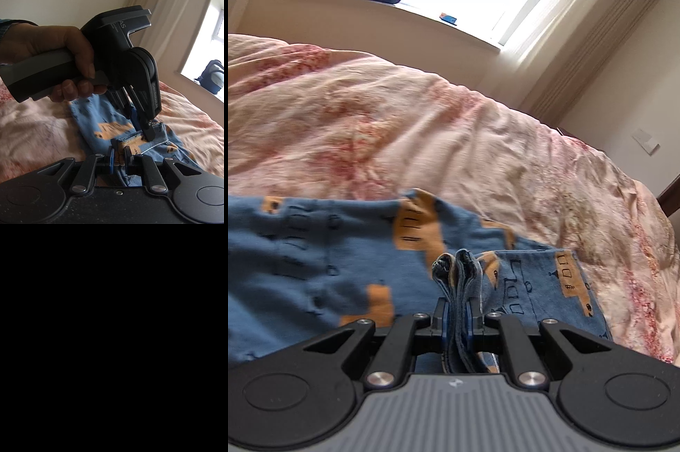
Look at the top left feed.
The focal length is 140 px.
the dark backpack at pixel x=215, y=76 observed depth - 125 cm.
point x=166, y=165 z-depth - 8 cm.
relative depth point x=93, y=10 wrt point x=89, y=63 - 156 cm.
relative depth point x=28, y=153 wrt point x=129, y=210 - 11 cm.
